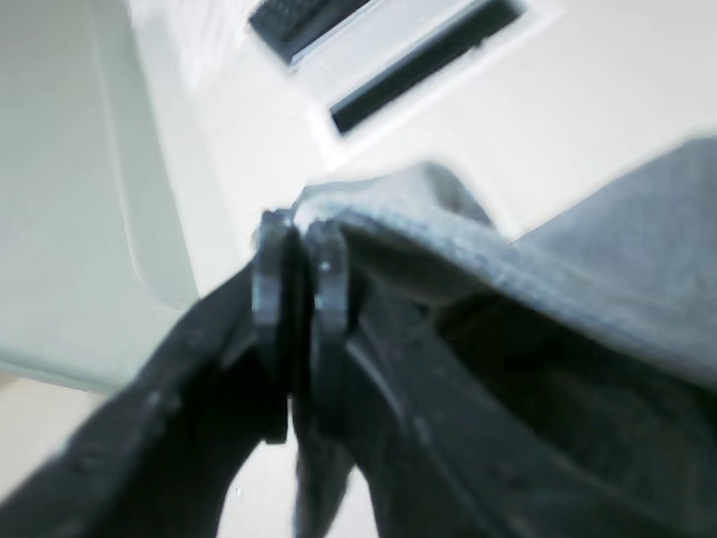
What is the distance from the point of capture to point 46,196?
364 mm

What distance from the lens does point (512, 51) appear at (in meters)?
0.477

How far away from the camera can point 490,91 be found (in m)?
0.471

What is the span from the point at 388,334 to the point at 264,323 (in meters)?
0.021

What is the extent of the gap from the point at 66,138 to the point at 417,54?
33.6 centimetres

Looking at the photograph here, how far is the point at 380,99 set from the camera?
50.9 centimetres

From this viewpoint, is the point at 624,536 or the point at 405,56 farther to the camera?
the point at 405,56

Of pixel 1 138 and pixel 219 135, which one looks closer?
pixel 1 138

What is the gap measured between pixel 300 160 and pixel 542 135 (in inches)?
8.67

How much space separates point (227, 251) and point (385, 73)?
0.237 metres

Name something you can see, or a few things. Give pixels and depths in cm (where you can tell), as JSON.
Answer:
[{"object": "grey t-shirt", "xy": [677, 260]}, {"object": "table", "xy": [677, 53], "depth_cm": 41.9}]

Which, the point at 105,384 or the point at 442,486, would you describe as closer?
the point at 442,486

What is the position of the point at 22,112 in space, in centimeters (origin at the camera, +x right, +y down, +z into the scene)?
(-26.8, -12.5, 38.2)

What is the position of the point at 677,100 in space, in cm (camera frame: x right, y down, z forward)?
(23.4, -12.4, 40.5)

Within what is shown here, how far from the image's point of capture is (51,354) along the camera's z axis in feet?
0.992

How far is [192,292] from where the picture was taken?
0.476 m

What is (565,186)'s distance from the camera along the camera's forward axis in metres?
0.413

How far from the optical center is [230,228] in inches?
19.79
